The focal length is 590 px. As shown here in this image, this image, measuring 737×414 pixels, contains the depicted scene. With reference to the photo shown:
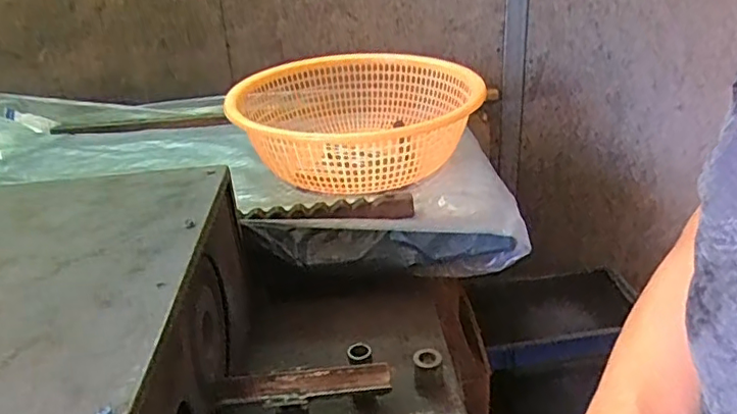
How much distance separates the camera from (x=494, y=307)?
1.471 metres

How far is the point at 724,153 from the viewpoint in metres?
0.252

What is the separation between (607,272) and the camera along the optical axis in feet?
4.855

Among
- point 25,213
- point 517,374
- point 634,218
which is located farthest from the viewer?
point 634,218

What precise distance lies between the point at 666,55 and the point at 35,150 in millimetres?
1312

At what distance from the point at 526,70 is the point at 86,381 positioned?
1122mm

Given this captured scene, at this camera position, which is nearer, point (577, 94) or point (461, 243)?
point (461, 243)

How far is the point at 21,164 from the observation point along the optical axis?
3.437 feet

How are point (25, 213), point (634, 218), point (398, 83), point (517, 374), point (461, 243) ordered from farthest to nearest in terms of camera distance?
1. point (634, 218)
2. point (517, 374)
3. point (398, 83)
4. point (461, 243)
5. point (25, 213)

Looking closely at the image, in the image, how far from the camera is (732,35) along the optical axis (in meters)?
1.286

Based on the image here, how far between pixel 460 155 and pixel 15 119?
0.875 m

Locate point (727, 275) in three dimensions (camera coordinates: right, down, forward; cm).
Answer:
(14.5, 2.8, 23.9)

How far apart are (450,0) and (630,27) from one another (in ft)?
1.298

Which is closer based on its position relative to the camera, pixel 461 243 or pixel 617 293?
pixel 461 243

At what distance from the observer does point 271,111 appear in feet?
3.537

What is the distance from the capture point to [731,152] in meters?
0.249

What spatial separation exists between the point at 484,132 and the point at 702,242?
1.073 m

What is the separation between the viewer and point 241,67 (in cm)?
136.4

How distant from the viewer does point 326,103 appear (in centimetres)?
114.7

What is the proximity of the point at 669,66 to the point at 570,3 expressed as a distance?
0.279 meters

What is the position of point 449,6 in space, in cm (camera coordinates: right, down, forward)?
(17.0, -42.0, 123.7)

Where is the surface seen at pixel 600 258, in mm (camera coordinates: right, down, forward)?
(577, 128, 1470)
